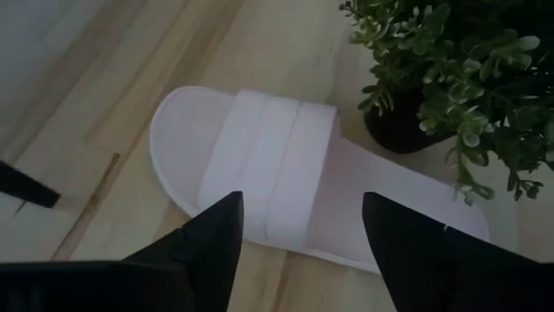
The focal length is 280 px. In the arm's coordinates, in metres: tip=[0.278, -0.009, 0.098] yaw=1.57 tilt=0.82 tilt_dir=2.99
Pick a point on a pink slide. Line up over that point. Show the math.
Pink slide: pixel (253, 142)
Spot straight below the gripper: (280, 237)
Error right in the image ≈ -0.019 m
Error up in the image ≈ 0.058 m
Image right, in the arm's axes = (cos(yaw), sin(yaw)) = (cos(1.57), sin(1.57)) = (0.001, 1.000)
Image up, in the arm's axes = (-sin(yaw), cos(yaw)) = (-1.000, 0.001)
Move = error right × image right + error up × image up = -0.019 × (0.001, 1.000) + 0.058 × (-1.000, 0.001) = (-0.058, -0.019) m
Goal = tip + move = (0.278, -0.009) + (-0.058, -0.019) = (0.220, -0.028) m
Distance to move = √((-0.058)² + (-0.019)²) = 0.061 m
Already lined up (within 0.02 m)? 0.061 ≥ 0.02, so no
